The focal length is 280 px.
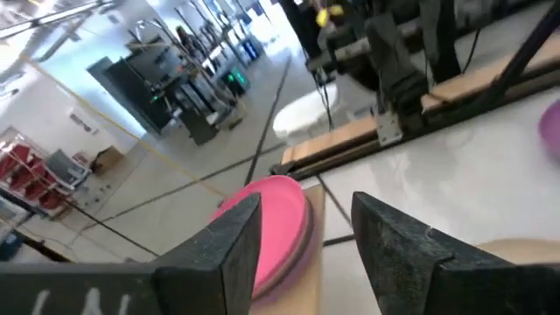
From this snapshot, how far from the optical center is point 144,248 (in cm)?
264.8

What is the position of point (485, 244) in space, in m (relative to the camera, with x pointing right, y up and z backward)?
(0.284, -0.117, -0.392)

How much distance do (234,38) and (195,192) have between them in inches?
111.48

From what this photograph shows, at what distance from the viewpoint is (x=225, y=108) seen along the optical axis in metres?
4.06

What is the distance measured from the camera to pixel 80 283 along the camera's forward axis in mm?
35

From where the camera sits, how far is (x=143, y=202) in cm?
352.0

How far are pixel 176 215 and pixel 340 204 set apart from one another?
99.58 inches

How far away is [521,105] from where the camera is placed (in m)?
0.53

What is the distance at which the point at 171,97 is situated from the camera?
12.423 feet

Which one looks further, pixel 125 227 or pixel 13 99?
pixel 13 99

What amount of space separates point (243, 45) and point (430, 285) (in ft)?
16.48

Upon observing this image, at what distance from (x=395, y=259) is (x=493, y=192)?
476 mm

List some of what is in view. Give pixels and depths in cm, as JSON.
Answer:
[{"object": "shelf", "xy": [313, 254], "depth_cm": 34.2}]

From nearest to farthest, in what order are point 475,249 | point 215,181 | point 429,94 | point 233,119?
point 475,249
point 429,94
point 215,181
point 233,119

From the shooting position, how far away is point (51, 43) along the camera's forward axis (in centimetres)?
428.6

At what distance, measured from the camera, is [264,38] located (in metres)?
4.72

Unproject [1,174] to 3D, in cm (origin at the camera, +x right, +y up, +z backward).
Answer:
(-388.5, -18.8, -387.7)

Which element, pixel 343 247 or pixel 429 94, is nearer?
pixel 343 247
